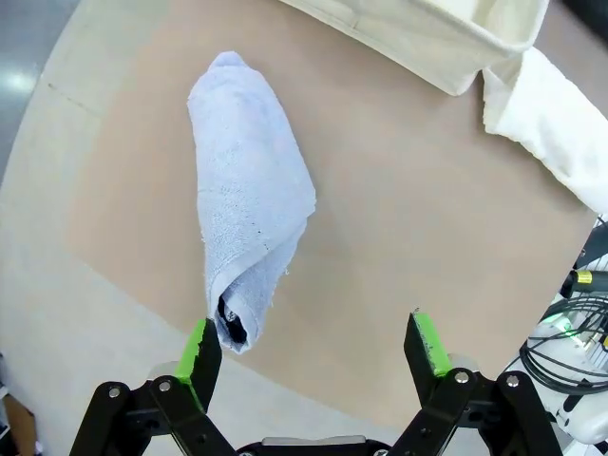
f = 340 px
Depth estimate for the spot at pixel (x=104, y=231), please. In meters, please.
0.364 meters or so.

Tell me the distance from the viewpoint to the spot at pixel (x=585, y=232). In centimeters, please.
About 35.4 centimeters from the camera.

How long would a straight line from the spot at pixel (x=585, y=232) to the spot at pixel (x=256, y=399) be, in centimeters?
Looks like 134.8 centimeters.

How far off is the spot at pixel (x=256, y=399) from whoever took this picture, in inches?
Depth: 52.8 inches.

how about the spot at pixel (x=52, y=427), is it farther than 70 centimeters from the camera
yes

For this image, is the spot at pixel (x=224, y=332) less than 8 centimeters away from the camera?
no

